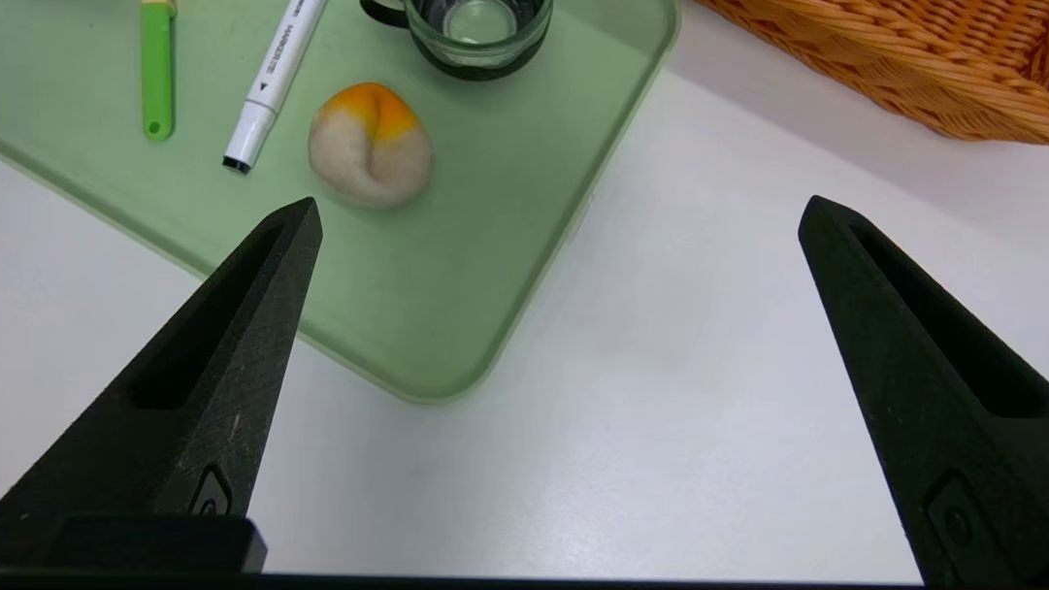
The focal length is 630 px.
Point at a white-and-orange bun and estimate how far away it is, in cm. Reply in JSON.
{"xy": [371, 151], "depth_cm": 30.2}
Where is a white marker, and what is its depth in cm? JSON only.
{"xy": [268, 91], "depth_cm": 33.0}
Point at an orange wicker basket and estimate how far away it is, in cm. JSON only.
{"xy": [898, 45], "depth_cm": 26.3}
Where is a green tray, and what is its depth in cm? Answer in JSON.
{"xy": [14, 64], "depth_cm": 34.6}
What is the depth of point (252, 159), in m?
0.332
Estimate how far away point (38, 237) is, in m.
0.331
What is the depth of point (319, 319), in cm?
32.4
